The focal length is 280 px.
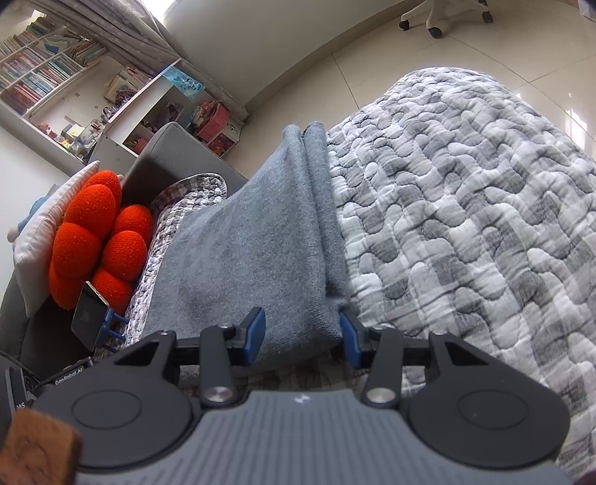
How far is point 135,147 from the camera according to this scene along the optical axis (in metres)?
1.398

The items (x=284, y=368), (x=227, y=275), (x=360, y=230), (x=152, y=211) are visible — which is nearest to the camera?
(x=284, y=368)

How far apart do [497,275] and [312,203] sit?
0.140 meters

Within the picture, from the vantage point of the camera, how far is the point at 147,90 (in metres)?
1.183

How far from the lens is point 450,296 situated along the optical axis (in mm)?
130

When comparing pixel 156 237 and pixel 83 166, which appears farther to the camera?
pixel 83 166

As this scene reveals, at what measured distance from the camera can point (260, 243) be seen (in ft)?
0.745

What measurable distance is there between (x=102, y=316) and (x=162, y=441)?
0.553m

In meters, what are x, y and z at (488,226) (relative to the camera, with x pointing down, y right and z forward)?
(-0.012, 0.108, 0.131)

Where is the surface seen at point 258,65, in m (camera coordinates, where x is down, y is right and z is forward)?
(-1.329, -0.298, 1.701)

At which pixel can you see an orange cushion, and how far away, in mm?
(101, 234), 525 mm

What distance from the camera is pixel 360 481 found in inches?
1.27

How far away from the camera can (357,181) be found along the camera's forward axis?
0.713 feet

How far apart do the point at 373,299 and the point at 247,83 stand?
2.128 meters

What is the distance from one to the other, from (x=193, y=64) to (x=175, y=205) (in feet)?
5.521

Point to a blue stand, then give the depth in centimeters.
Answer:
(107, 322), 44.7 centimeters

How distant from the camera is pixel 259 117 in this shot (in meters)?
1.824

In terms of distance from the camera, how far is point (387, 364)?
0.069 m

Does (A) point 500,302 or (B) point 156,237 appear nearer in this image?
(A) point 500,302
